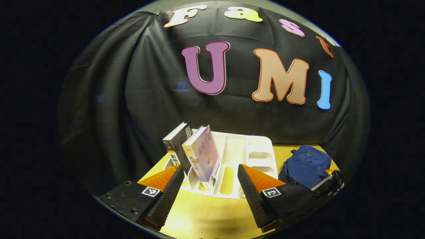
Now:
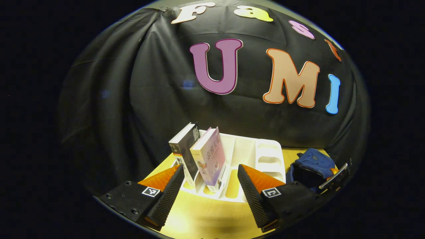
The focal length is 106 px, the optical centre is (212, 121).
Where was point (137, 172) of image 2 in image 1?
[135, 172]
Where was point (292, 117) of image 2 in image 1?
[283, 114]
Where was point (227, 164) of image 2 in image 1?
[219, 160]
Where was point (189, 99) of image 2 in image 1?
[182, 100]
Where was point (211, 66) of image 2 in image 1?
[201, 68]
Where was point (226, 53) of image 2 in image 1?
[215, 55]
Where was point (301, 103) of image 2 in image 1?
[291, 100]
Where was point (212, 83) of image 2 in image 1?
[203, 84]
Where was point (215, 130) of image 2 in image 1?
[206, 128]
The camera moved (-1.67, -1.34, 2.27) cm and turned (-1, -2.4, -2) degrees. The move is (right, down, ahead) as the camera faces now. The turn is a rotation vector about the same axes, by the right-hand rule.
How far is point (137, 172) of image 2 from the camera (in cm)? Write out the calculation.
Same point in image 1: (135, 172)
Lens distortion: too large to triangulate
Estimated depth ≈ 53.1 cm
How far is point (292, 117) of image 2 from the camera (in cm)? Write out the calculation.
Same point in image 1: (283, 114)
Lens distortion: too large to triangulate
Estimated depth ≈ 45.1 cm
